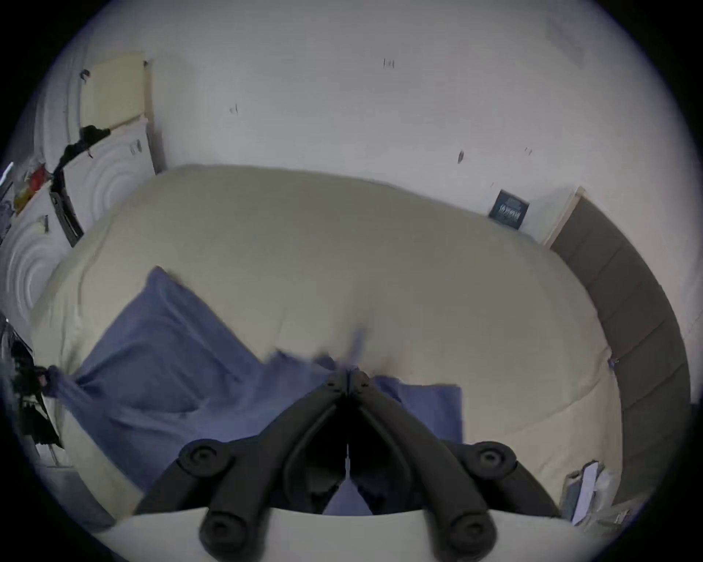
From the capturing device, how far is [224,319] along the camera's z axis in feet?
0.905

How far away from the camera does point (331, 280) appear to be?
0.357m

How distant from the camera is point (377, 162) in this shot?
2.383 feet

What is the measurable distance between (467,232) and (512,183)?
0.400 m

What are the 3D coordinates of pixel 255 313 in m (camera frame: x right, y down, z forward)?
(-0.146, 0.048, 0.293)

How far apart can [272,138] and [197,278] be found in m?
0.723

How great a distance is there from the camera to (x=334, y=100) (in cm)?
57.3

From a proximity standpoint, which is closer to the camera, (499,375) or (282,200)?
(499,375)

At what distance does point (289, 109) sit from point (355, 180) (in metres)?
0.413

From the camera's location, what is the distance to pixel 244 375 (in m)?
0.229

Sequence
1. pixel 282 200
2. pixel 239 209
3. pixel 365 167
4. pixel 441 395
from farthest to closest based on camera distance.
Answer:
pixel 365 167
pixel 282 200
pixel 239 209
pixel 441 395

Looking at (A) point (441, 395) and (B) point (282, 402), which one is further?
(A) point (441, 395)

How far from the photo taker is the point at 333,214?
51.4cm

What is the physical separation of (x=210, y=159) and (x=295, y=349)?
1.113 meters

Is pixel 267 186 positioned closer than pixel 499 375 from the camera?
No

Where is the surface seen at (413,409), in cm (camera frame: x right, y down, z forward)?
(8.0, 16.5, 22.9)

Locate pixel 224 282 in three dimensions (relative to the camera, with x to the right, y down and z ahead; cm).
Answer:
(-22.1, 0.1, 32.0)

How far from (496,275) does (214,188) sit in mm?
907

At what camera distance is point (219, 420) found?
184 mm

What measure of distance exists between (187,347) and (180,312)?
64 millimetres

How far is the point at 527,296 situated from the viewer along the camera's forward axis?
15.68 inches

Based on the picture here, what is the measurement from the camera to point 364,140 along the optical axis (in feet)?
2.210

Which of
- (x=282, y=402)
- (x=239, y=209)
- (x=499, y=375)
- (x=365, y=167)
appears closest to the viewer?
(x=282, y=402)
